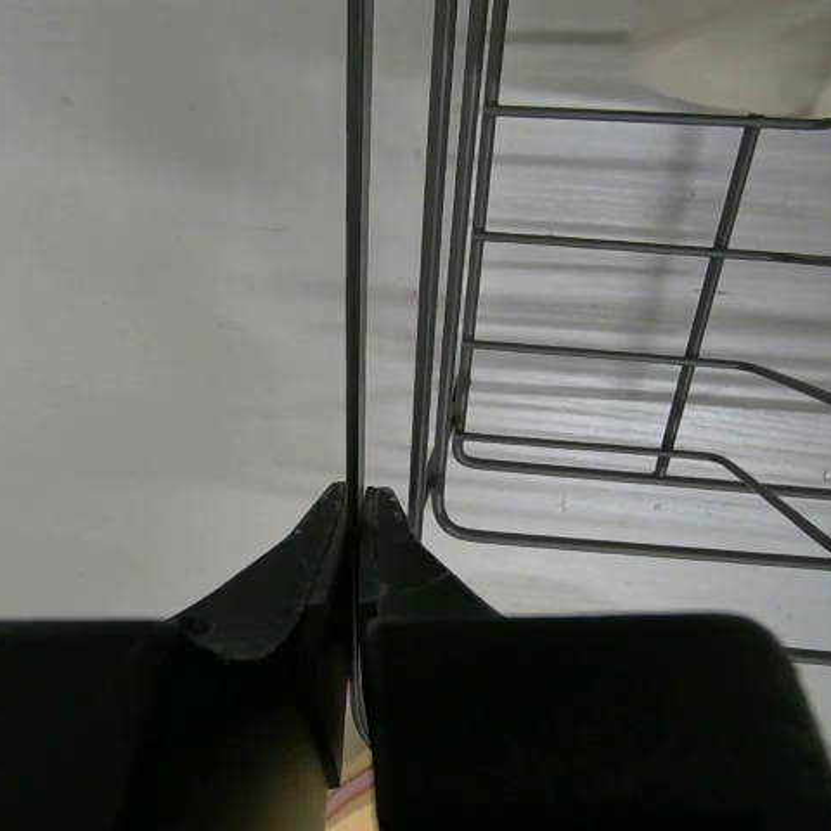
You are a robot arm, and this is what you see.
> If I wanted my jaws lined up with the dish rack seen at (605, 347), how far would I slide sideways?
The arm's lateral step to align the jaws with the dish rack seen at (605, 347) is 7.5 cm to the right.
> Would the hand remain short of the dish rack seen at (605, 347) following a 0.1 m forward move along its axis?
No.
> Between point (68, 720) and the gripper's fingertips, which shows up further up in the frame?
The gripper's fingertips are further up in the frame.
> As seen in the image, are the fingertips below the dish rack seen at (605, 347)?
Yes.
